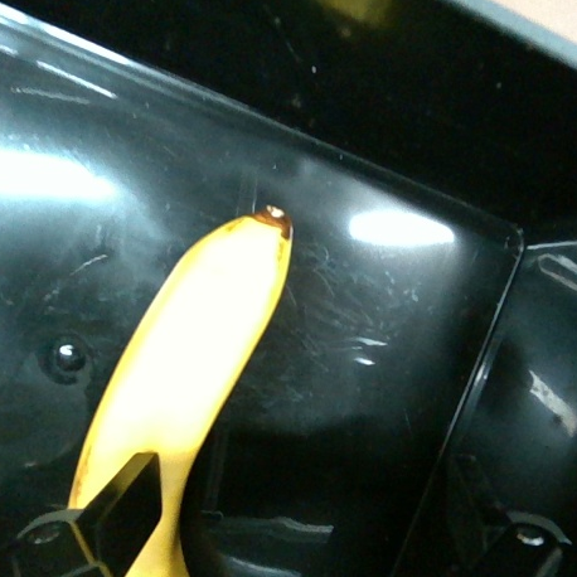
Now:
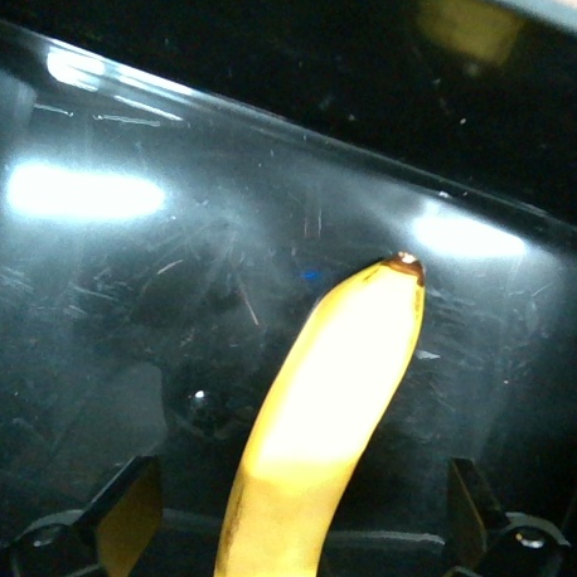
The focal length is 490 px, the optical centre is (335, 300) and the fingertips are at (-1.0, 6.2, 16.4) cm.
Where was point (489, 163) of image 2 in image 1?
[354, 123]
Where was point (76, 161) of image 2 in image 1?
out of view
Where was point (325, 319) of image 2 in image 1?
[188, 267]
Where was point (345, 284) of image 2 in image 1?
[210, 233]
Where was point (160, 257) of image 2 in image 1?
[24, 205]
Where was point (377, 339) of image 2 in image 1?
[236, 287]
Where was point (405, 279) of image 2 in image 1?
[269, 230]
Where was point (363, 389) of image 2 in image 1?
[221, 337]
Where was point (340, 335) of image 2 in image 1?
[200, 282]
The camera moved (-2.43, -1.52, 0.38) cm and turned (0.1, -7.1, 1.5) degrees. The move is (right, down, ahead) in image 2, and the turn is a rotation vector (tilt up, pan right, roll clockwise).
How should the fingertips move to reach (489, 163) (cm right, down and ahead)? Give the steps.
In image 1: (354, 123)
Lens distortion: small
Corrected for the turn = (354, 123) rotated by (-0.1, 7.1, -1.5) degrees = (411, 121)
Parallax in x = 411 - 489 = -78 px
Pixels from centre = 411 - 335 = 76 px
Depth = (focal length * move right - pixels from centre * move ahead) / parallax = (490 * (-2.43) - 76 * 0.38) / (-78) = (-1190.7 - 28.88) / (-78) = -1219.58 / (-78) = 15.6 cm
Right of the camera = (x - centre x) * depth / focal length = (489 - 335) * 15.6 / 490 = 4.9 cm
Down from the camera = (y - centre y) * depth / focal length = (163 - 300) * 15.6 / 490 = -4.4 cm
Offset = (right, down, depth) - fingertips = (4.9, -4.4, 15.6) - (-1.0, 6.2, 16.4) = (5.9, -10.6, -0.8) cm
Between the fingers? no
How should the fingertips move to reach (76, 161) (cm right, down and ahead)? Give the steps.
In image 1: out of view, so can't triangulate
Depth by eye ≈ 17.8 cm
Right of the camera = (x - centre x) * depth / focal length = (76 - 335) * 17.8 / 490 = -9.4 cm
Down from the camera = (y - centre y) * depth / focal length = (161 - 300) * 17.8 / 490 = -5.0 cm
Offset = (right, down, depth) - fingertips = (-9.4, -5.0, 17.8) - (-1.0, 6.2, 16.4) = (-8.4, -11.2, 1.4) cm
Between the fingers? no
